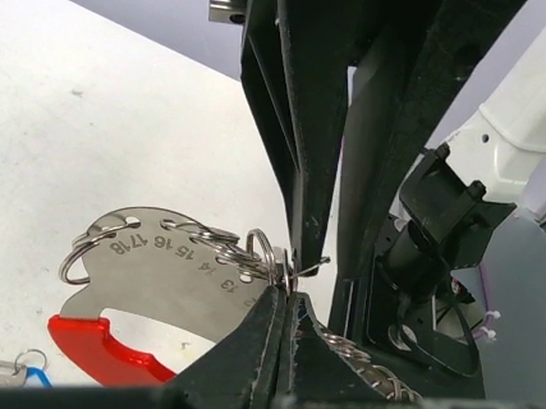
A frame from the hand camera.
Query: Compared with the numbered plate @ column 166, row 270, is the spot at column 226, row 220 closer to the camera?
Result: No
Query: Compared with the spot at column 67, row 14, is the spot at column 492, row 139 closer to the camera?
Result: Yes
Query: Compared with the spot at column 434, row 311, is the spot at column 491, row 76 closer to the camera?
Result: No
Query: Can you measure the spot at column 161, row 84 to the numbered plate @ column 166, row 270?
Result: 19.9 inches
